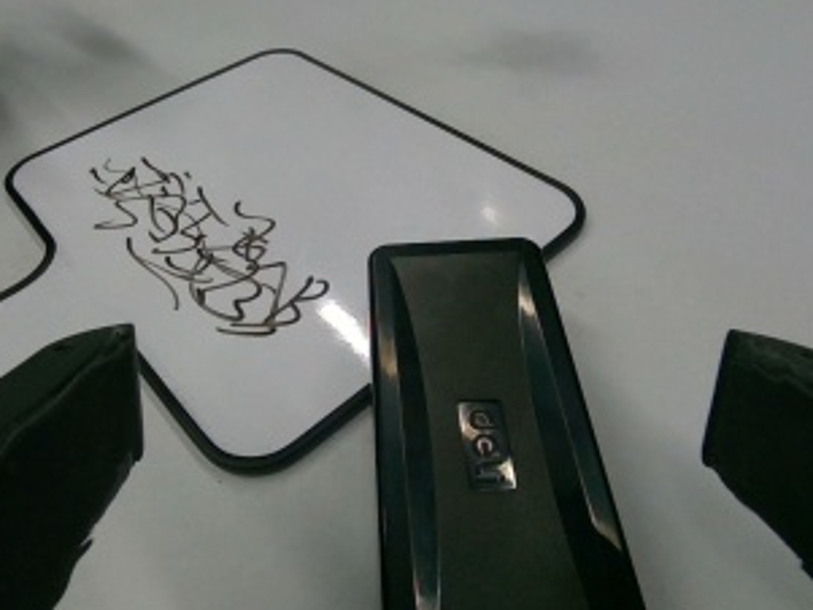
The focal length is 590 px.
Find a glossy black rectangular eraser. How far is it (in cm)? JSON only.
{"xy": [503, 535], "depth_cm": 11.5}
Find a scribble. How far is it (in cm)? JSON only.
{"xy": [201, 249], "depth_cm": 21.7}
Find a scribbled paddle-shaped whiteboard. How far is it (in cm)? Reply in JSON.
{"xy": [212, 209], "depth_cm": 23.2}
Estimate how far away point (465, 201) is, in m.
0.22
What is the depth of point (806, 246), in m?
0.20
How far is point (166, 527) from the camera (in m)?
0.15
